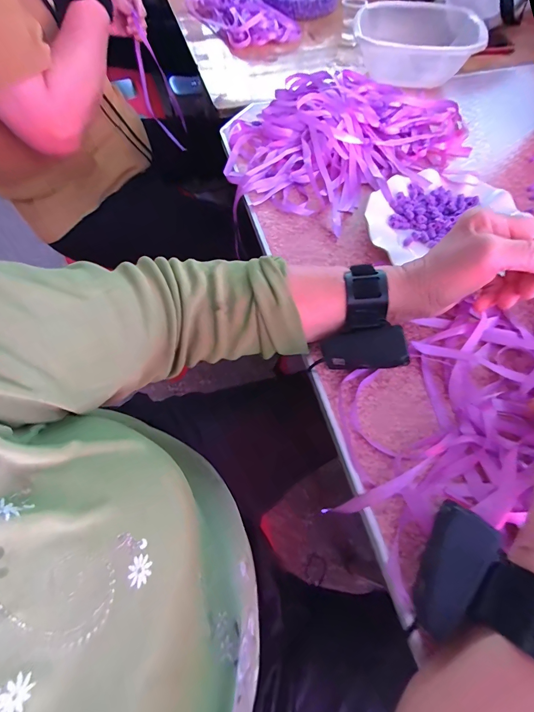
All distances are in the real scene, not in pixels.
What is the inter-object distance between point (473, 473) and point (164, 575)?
0.23 meters

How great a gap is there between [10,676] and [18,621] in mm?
17

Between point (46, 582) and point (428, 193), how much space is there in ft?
1.62

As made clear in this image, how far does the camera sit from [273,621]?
377 millimetres

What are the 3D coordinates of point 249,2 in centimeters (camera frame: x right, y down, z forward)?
(-3.9, -83.0, 75.0)

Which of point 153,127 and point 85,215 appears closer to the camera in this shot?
point 85,215

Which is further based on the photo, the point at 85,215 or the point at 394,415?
the point at 85,215

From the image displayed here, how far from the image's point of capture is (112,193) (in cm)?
65.6

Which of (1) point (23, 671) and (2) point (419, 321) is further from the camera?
(2) point (419, 321)

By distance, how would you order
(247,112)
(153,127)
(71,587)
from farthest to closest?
(153,127)
(247,112)
(71,587)

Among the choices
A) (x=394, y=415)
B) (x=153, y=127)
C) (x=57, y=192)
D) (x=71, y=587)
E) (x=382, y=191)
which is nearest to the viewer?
(x=71, y=587)

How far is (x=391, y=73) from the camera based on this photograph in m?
0.57

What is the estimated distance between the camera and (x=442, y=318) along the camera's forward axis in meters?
0.34

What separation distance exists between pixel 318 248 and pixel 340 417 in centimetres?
20.7

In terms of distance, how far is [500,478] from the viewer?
254mm

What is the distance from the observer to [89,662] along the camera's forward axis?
158 millimetres

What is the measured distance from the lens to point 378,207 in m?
0.39

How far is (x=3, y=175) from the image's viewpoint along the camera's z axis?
0.59 meters

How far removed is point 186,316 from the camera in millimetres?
286

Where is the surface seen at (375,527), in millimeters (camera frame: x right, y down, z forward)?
(82, 129, 256)

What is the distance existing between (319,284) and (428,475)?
7.05 inches

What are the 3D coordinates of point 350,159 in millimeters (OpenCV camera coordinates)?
(113, -265, 436)

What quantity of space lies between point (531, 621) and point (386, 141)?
0.52 metres
